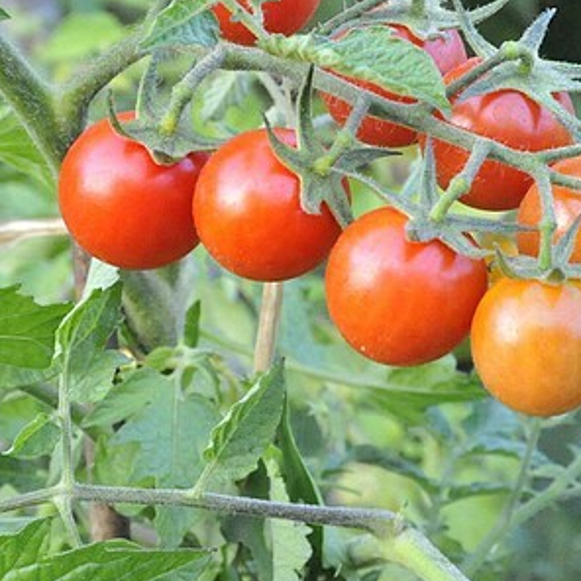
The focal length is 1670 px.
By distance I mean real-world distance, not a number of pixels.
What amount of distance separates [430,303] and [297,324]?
0.76 feet

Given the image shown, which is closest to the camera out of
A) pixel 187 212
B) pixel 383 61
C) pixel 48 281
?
pixel 383 61

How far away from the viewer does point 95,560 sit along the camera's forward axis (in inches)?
16.9

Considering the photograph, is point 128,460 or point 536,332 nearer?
point 536,332

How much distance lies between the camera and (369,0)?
17.2 inches

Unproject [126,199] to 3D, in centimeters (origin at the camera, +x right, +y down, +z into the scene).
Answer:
(-5, -3, 46)

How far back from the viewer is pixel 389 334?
0.45 m

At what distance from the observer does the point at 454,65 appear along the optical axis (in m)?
0.45

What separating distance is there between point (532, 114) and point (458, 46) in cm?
4

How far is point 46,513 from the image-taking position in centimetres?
55

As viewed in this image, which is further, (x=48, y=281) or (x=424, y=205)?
(x=48, y=281)

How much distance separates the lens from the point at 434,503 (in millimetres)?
640

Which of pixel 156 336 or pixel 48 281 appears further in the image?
pixel 48 281

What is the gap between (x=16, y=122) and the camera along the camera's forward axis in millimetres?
555

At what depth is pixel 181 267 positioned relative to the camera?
1.95 feet

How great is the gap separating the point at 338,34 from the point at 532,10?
1.63m

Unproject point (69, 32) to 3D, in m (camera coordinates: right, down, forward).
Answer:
(-0.14, -0.16, 1.05)

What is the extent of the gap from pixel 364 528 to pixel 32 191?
484mm

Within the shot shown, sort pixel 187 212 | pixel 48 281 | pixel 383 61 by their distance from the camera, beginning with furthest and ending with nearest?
pixel 48 281 → pixel 187 212 → pixel 383 61

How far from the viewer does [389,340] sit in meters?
0.45

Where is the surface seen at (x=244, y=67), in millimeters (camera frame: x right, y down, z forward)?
(-12, -57, 430)

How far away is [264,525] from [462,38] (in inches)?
6.5

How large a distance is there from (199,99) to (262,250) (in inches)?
6.1
